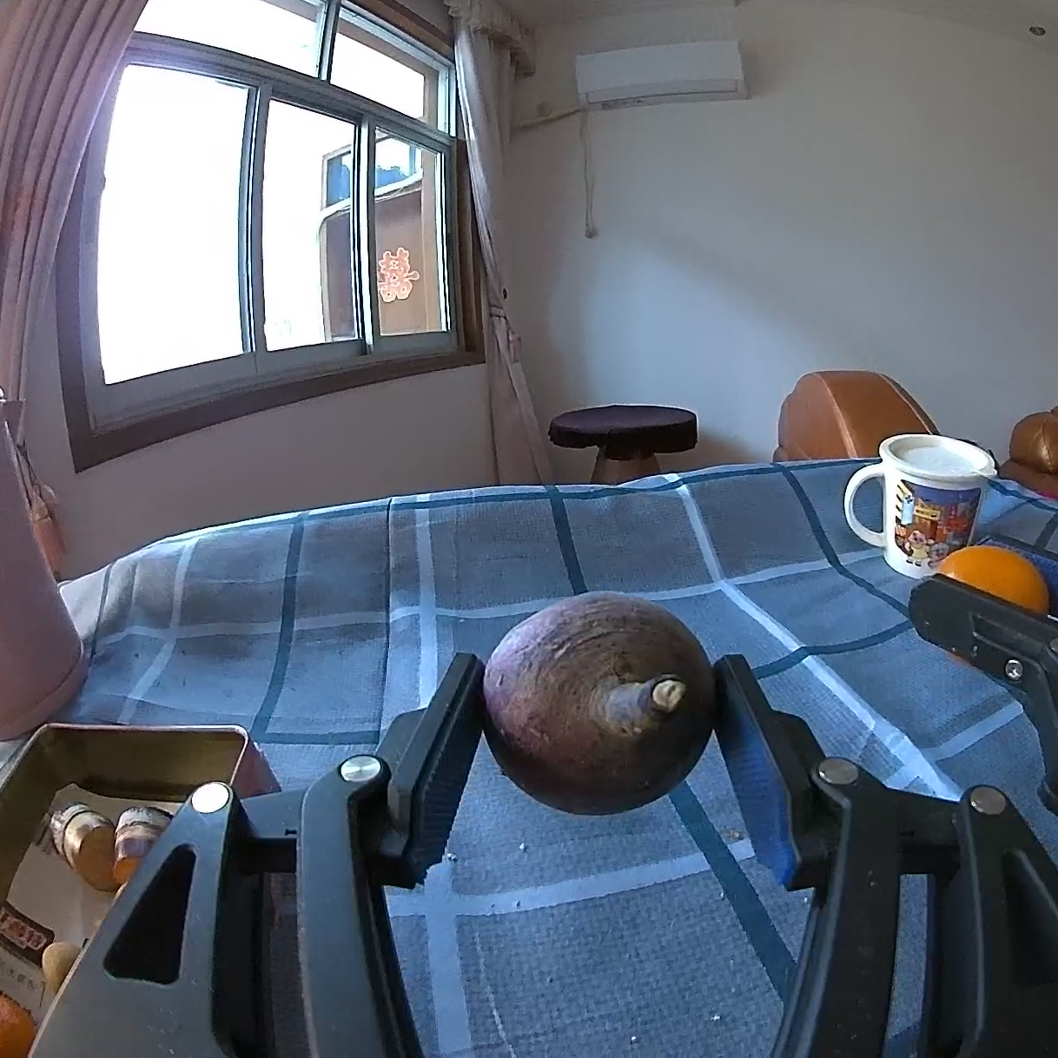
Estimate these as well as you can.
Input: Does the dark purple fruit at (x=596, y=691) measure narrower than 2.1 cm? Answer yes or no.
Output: No
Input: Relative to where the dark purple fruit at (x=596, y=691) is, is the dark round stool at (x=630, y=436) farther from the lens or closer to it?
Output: Farther
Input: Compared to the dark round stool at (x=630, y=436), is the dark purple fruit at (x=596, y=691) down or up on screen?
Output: Down
